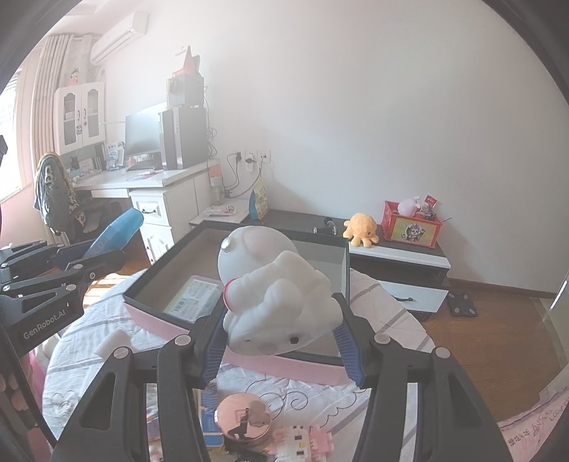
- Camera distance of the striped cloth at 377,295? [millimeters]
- Around 311 mm.
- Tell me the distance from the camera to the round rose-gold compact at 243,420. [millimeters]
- Around 127 mm.
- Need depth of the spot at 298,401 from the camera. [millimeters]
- Around 180 mm.
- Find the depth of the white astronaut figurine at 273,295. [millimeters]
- Around 77 mm.
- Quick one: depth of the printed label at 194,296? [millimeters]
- Around 264 mm.
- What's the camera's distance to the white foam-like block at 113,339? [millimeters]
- Around 177 mm.
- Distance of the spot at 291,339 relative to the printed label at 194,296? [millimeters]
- Around 215 mm.
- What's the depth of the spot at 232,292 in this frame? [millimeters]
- Around 83 mm.
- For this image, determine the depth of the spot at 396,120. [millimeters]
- Around 952 mm.
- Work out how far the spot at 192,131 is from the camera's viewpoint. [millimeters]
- Around 1074 mm.
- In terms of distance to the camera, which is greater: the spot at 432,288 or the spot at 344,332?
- The spot at 432,288.
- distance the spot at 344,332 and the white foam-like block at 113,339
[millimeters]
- Around 245 mm.
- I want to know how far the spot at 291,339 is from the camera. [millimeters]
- Around 85 mm.
